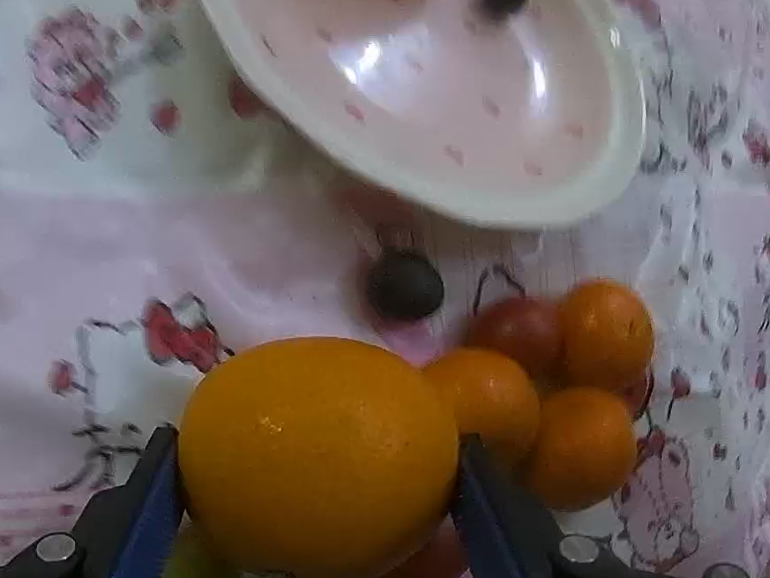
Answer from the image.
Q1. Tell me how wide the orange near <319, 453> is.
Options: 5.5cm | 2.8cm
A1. 5.5cm

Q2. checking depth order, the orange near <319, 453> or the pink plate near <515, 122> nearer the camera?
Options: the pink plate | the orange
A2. the orange

